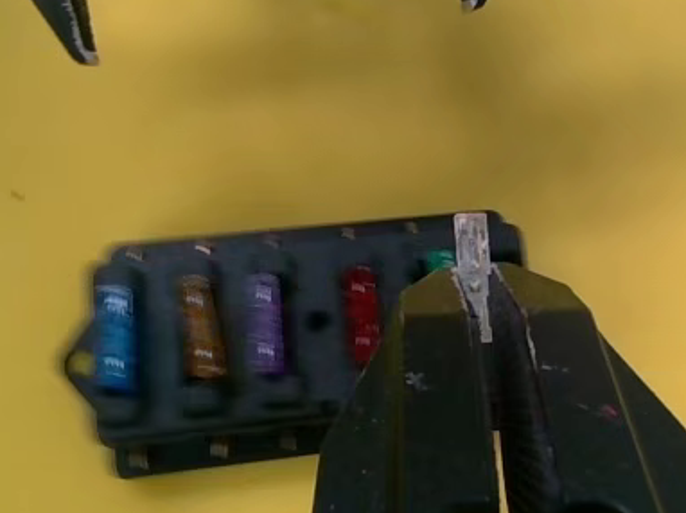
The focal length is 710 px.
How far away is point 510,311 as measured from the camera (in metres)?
0.080

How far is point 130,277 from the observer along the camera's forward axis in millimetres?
150

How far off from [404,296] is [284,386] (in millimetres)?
66

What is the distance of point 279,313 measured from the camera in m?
0.145

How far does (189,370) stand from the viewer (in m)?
0.144

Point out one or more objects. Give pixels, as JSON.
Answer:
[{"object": "thin clear-grey small fuse", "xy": [471, 271]}]

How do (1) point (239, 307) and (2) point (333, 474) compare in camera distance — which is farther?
(1) point (239, 307)

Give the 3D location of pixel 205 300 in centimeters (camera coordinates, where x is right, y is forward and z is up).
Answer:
(-2.8, 14.7, -0.9)

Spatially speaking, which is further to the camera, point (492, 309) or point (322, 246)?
point (322, 246)

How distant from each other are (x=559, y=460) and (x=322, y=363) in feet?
0.285

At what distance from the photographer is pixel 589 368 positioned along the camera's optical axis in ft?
0.225

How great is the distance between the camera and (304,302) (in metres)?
0.147

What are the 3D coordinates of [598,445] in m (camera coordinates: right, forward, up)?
(0.023, 0.061, -0.017)

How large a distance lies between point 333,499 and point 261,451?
3.81 inches

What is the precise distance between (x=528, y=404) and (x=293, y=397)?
8.0cm

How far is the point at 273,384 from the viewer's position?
142 mm

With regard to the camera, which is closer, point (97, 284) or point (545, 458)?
point (545, 458)

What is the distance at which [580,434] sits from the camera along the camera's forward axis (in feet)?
0.204
